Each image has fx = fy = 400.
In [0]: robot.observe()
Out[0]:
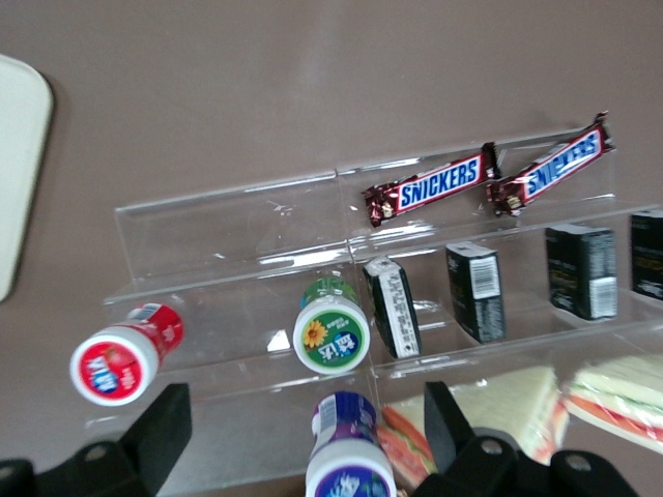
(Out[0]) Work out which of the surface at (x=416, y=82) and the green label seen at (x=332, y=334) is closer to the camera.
the green label seen at (x=332, y=334)
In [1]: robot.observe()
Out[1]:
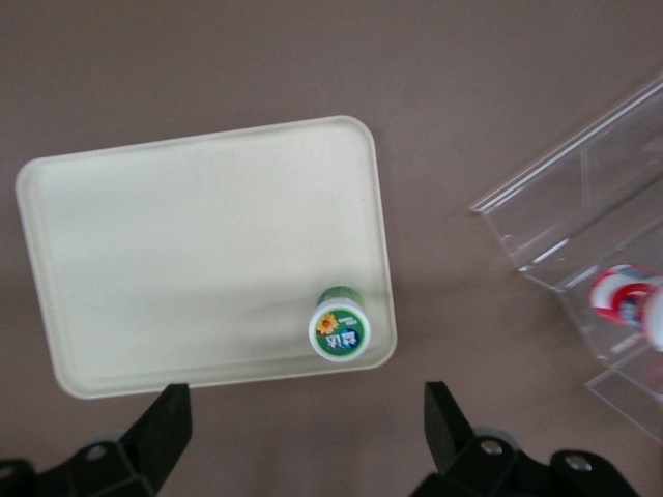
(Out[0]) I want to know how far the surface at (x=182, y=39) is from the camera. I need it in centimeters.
40.6 centimeters
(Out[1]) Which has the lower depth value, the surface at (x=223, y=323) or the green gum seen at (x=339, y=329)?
the green gum seen at (x=339, y=329)
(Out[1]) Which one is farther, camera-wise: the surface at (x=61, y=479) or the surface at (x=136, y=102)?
the surface at (x=136, y=102)
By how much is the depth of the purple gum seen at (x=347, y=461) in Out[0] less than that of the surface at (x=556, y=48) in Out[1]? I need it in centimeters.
17.3 centimeters
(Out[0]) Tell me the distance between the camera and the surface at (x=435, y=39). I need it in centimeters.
41.6 centimeters
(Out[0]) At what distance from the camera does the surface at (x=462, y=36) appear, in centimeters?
41.6 centimeters
